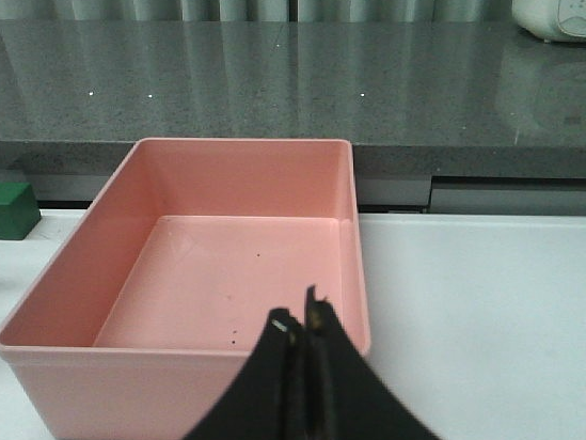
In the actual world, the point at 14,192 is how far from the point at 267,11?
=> 73 cm.
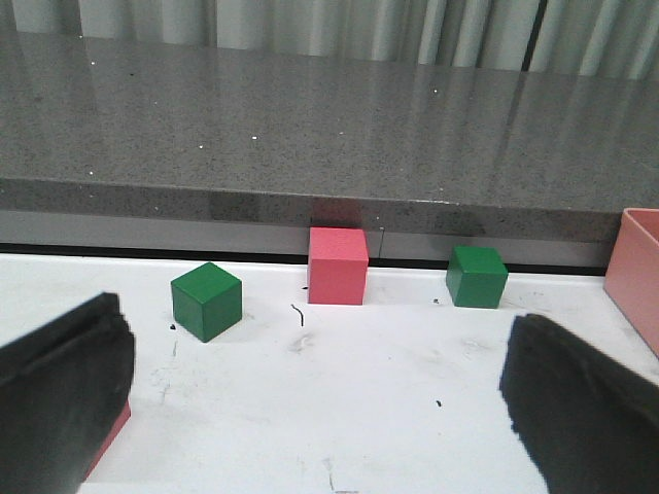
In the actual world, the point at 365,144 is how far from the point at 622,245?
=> 33 cm.
